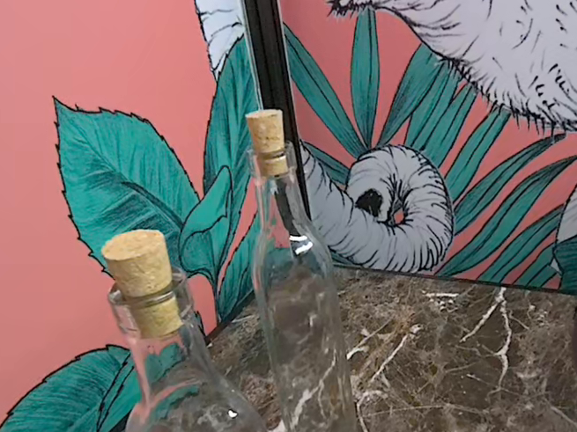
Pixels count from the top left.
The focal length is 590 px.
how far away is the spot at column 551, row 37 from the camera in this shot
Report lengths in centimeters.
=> 62.5 centimeters
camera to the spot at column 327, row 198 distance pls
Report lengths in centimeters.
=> 86.5 centimeters
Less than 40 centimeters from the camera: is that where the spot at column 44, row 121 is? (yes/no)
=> no
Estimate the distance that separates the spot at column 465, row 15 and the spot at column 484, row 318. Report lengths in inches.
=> 12.6 inches
